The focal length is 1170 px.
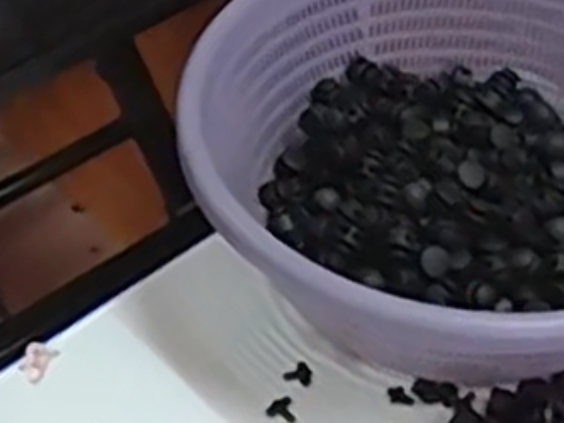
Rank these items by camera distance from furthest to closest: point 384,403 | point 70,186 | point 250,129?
point 70,186 → point 250,129 → point 384,403

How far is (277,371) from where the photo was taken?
1.972 ft

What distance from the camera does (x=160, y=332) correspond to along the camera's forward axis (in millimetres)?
620

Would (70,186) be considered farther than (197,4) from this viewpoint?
Yes

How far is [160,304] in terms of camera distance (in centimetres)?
63.1

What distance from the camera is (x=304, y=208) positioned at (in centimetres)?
65.0

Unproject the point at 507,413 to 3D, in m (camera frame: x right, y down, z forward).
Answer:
(0.111, 0.100, 0.578)

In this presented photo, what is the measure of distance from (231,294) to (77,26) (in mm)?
172

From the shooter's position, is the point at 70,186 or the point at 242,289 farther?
the point at 70,186

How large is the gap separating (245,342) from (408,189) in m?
0.120

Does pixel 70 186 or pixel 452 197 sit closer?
pixel 452 197

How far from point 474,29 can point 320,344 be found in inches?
8.73

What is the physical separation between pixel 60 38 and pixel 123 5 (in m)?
0.040

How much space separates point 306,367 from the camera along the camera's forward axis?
602 millimetres

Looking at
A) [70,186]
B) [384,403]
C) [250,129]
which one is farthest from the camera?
[70,186]

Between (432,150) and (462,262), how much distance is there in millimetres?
72

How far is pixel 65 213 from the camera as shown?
159.1 cm

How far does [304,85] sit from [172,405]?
0.208 metres

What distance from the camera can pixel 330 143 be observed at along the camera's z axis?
66.1 centimetres

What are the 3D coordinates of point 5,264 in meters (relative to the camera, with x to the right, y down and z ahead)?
(-0.378, 0.072, 1.600)

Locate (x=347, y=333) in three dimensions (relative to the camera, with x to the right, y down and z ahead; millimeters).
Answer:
(34, 64, 607)

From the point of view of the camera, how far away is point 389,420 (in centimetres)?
57.9

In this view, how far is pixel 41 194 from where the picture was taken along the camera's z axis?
5.180ft
